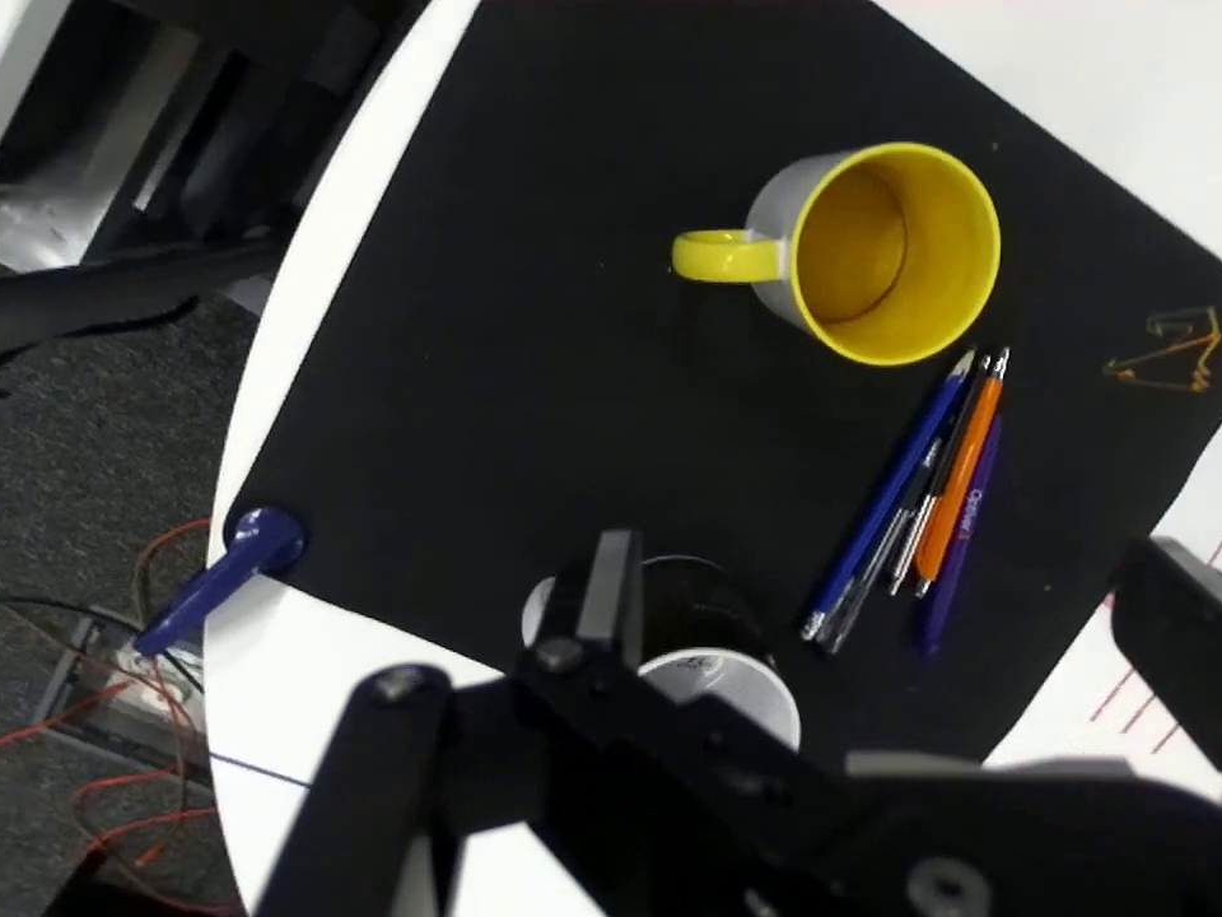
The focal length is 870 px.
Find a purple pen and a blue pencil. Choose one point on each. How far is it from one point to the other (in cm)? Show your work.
Purple pen: at (947, 583), depth: about 47.1 cm
Blue pencil: at (878, 511), depth: about 45.5 cm
Offset in the image plane: about 5.7 cm
Depth offset = 47.1 - 45.5 = 1.6 cm
Total distance = sqrt(offset in the image plane^2 + depth offset^2) = sqrt(5.7^2 + 1.6^2) = 5.9 cm
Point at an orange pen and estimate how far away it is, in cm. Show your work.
Position in the image: (941, 526)
Opposite edges: (916, 590), (1009, 350)
Size in the image = sqrt((1009 - 916)^2 + (590 - 350)^2) = 257 px
Real size: about 13.6 cm
Depth = focal length * real size / size in the image = 870 * 13.6 / 257 = 46.0 cm
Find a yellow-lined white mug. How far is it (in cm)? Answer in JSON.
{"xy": [862, 252], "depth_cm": 41.5}
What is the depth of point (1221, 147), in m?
0.435
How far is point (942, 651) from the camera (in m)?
0.492
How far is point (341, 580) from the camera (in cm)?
43.0
